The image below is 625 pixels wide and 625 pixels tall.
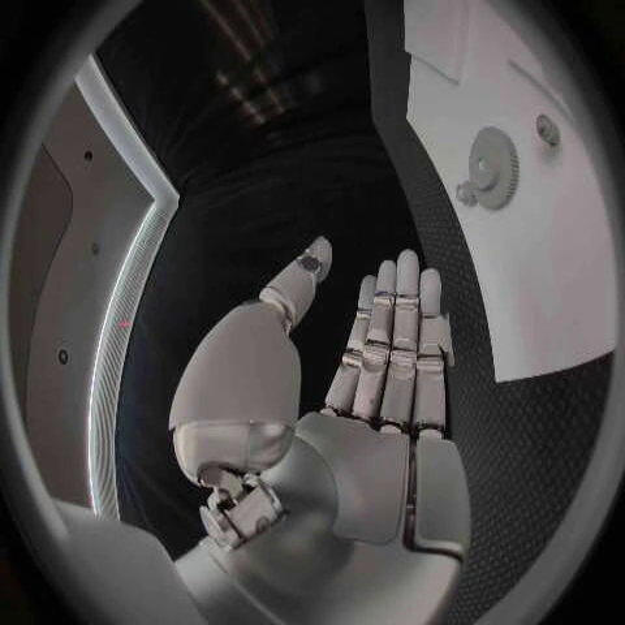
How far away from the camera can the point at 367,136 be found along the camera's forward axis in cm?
82.3

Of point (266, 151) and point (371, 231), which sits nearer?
point (371, 231)

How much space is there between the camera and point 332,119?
0.907 metres

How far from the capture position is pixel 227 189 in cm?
98.6

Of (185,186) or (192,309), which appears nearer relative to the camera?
(192,309)

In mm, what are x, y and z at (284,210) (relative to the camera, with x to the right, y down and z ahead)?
(-154, -404, 818)

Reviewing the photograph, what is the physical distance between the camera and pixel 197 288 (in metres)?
0.847

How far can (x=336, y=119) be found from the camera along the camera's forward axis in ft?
2.960

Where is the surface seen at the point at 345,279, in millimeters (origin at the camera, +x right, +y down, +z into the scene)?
(115, -99, 666)

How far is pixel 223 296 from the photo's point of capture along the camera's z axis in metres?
0.787

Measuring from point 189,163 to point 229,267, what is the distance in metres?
0.975

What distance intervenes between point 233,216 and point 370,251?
2.517 feet

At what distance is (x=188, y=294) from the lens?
85.6 centimetres

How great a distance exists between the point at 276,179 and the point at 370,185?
52.0cm

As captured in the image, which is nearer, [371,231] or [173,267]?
[371,231]

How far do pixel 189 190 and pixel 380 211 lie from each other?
1.487 m

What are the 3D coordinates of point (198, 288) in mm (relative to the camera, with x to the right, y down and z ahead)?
(-642, -103, 844)

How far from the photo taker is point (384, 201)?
0.705 metres

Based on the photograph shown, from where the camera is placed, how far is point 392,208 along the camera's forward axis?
687 millimetres

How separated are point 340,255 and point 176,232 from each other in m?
1.249

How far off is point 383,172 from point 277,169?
594mm
